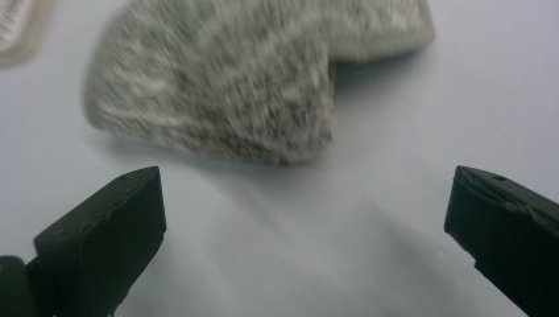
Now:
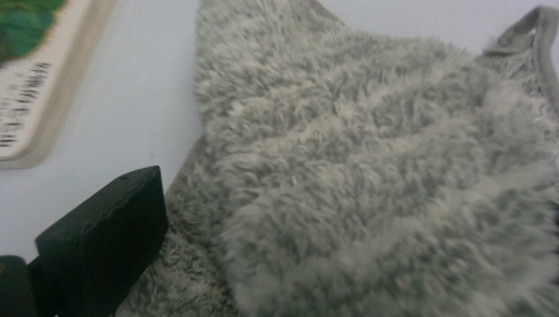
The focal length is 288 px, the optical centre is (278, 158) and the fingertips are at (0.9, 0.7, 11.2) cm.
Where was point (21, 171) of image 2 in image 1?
[14, 68]
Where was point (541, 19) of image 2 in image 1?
out of view
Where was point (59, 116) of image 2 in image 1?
[41, 26]
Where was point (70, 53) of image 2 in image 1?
out of view
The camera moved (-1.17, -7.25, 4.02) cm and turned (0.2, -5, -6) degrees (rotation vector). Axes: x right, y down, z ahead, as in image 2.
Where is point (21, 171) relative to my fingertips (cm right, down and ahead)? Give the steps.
In image 1: (14, 68)
Lens distortion: small
Corrected for the turn = (14, 68) rotated by (-0.2, 5, 6) degrees = (67, 51)
Parallax in y = 51 - 171 = -120 px
Pixels from centre = 51 - 158 = -107 px
Depth = (focal length × move down - pixels from centre × move ahead) / parallax = (288 × (-7.25) - (-107) × 4.02) / (-120) = (-2088 - (-430.14)) / (-120) = -1657.86 / (-120) = 13.8 cm
Right of the camera ≈ -12.5 cm
Down from the camera ≈ 0.6 cm
Offset = (right, down, depth) - fingertips = (-12.5, 0.6, 13.8) - (0.9, 0.7, 11.2) = (-13.4, -0.1, 2.6) cm
Is that point where the fingertips would close? no
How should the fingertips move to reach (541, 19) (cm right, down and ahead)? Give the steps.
In image 1: out of view, so can't triangulate
Depth ≈ 16.0 cm
Right of the camera = (x - centre x) × depth / focal length = (541 - 278) × 16.0 / 288 = 14.6 cm
Down from the camera = (y - centre y) × depth / focal length = (19 - 158) × 16.0 / 288 = -7.7 cm
Offset = (right, down, depth) - fingertips = (14.6, -7.7, 16.0) - (0.9, 0.7, 11.2) = (13.7, -8.4, 4.8) cm
Is that point where the fingertips would close? no
